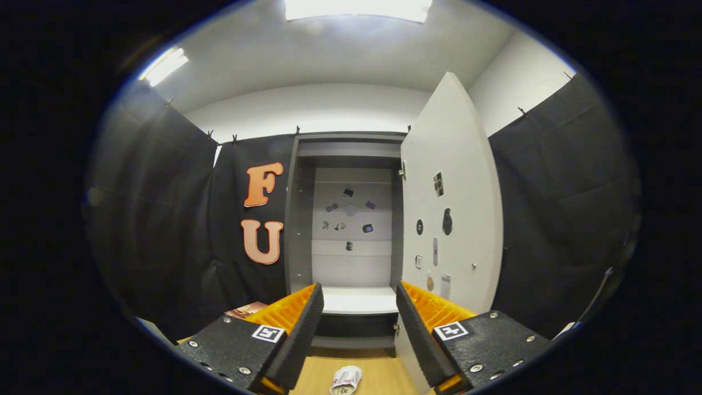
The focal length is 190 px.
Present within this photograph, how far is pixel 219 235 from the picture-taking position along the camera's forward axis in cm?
94.6

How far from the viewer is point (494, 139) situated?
0.943m

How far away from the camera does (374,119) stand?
1651mm

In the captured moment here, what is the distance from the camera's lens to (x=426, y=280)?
30.8 centimetres

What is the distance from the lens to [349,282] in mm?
719

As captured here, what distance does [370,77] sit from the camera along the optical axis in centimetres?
172.0

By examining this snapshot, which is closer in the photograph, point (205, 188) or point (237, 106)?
point (205, 188)

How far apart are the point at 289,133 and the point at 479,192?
124.5cm

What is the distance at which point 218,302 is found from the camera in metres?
0.756

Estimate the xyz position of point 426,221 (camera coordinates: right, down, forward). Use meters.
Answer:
(0.149, 0.052, 0.344)

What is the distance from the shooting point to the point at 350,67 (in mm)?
1570

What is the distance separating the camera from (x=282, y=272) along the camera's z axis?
2.999 ft

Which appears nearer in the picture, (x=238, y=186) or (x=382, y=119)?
(x=238, y=186)

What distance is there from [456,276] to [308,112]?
1916mm

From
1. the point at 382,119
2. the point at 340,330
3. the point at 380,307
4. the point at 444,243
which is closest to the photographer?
the point at 444,243

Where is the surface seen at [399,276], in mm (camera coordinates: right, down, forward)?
(166, 310, 572)

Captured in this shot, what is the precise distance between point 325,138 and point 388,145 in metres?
0.204

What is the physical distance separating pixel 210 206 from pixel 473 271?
4.345 feet

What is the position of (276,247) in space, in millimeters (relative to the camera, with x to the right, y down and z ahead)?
(-414, 313, 943)

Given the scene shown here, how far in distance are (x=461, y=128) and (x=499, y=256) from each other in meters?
0.195

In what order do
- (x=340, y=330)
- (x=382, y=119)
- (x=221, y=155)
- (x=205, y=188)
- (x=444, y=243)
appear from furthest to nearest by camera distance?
(x=382, y=119) → (x=221, y=155) → (x=205, y=188) → (x=340, y=330) → (x=444, y=243)

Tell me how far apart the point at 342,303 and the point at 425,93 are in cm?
242.6

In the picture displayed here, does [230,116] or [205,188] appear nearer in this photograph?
[205,188]
